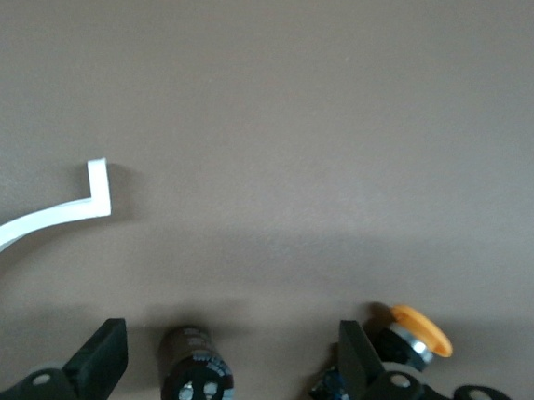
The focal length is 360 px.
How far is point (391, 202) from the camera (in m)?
0.228
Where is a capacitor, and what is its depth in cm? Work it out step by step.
Pixel: (198, 385)
Edge pixels: (162, 374), (231, 374)
Apparent span = 231 - 162 = 69 px
Real span: about 2.8 cm
Distance = focal length * real span / apparent span = 360 * 2.8 / 69 = 14.6 cm
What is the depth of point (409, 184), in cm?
23.3
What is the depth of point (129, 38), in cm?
18.4
